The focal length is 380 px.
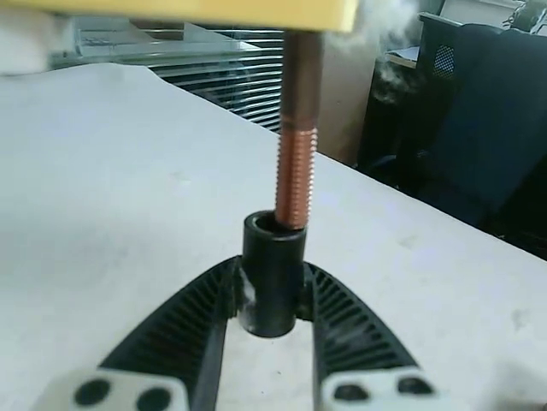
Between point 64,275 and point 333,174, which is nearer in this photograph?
point 64,275

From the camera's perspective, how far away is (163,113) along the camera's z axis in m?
0.561

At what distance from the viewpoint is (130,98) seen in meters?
0.588

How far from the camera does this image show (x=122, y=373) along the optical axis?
7.5 centimetres

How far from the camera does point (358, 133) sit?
1718 mm

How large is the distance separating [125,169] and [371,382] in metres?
0.392

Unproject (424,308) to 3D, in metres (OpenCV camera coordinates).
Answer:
(0.114, 0.082, 0.310)

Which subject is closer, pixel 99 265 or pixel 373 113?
pixel 99 265

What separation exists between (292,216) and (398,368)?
0.151ft

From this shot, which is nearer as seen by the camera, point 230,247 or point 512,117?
point 230,247

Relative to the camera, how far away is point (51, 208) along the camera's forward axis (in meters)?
0.337

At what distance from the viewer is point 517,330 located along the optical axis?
12.10 inches

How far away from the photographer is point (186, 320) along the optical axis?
9.7 cm

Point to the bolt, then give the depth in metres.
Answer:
(297, 171), 0.100 metres

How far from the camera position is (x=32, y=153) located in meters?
0.407

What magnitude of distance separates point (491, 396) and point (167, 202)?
305mm

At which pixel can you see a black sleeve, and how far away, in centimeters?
[272,274], 10.9 centimeters

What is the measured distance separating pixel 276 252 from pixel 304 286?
0.69 inches

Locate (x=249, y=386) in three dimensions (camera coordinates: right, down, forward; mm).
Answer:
(-19, 107, 229)
